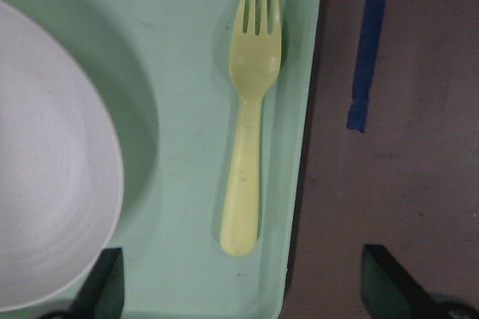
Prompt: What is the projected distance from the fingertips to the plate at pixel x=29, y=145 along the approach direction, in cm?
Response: 7.0

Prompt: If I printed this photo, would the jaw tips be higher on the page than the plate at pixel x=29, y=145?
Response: no

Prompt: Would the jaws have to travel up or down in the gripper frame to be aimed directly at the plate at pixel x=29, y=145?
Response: up

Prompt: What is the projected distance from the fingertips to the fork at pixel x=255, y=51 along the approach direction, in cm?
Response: 4.8

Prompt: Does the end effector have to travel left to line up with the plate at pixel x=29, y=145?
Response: yes

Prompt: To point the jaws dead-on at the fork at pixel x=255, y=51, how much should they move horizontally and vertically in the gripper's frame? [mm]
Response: right by 10 and up by 85

